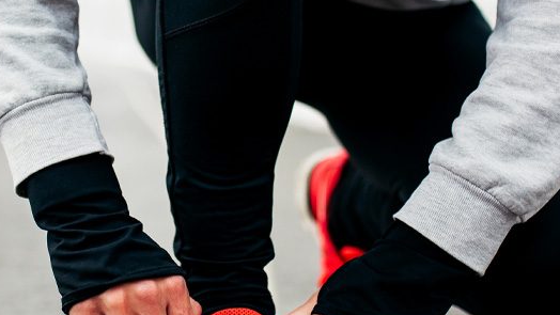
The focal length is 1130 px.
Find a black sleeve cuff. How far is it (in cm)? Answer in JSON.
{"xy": [91, 229], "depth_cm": 75.8}
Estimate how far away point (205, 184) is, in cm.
83.0
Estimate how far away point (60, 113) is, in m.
0.786
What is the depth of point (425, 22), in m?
1.049
